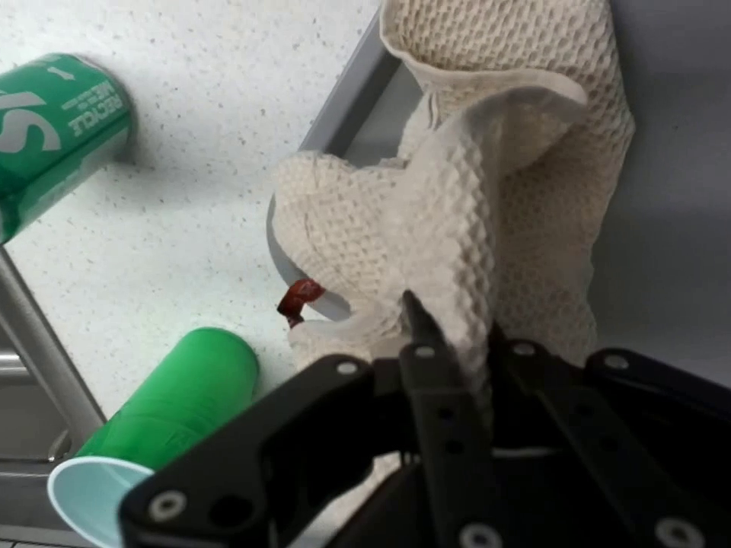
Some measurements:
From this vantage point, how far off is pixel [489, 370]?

around 13.2 centimeters

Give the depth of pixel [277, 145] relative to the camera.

around 28.2 centimeters

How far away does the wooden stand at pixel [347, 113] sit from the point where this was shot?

not in view

